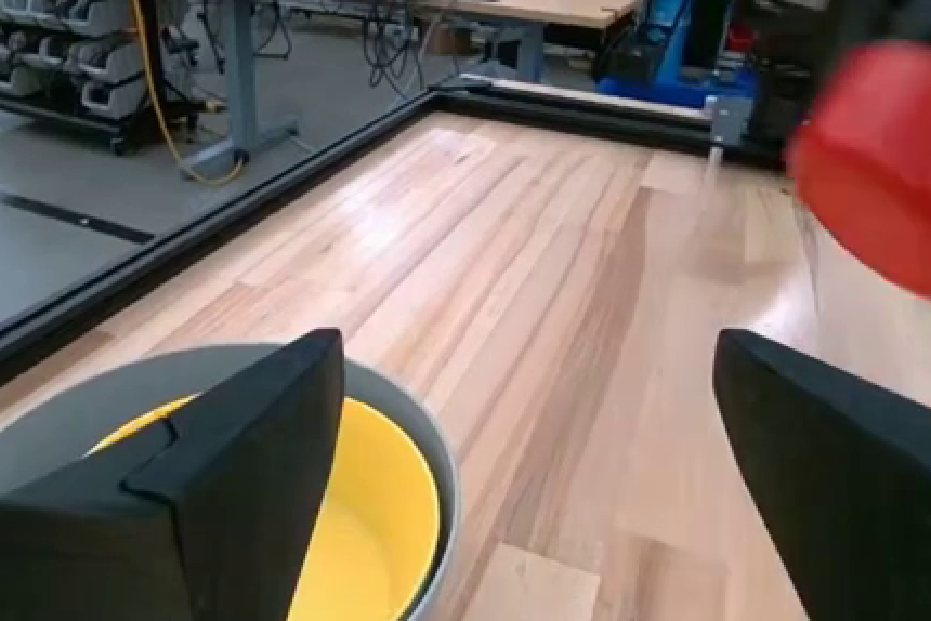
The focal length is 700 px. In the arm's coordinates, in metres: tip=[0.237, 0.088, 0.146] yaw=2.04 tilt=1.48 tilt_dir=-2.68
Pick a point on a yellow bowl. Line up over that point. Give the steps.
Yellow bowl: at (371, 552)
Where the gripper would land: below the picture
Gap right in the picture: about -0.037 m
Gap up in the picture: about 0.088 m
Picture right, in the arm's axes = (cos(yaw), sin(yaw)) = (cos(2.04), sin(2.04)) = (-0.452, 0.892)
Picture up, in the arm's axes = (-sin(yaw), cos(yaw)) = (-0.892, -0.452)
Move = gap right * picture right + gap up * picture up = -0.037 * (-0.452, 0.892) + 0.088 * (-0.892, -0.452) = (-0.062, -0.073) m
New position = tip + move = (0.237, 0.088) + (-0.062, -0.073) = (0.175, 0.015) m
Distance to move = sqrt((-0.062)^2 + (-0.073)^2) = 0.096 m
Lined up to begin with (within 0.02 m)? 0.096 >= 0.02, so no
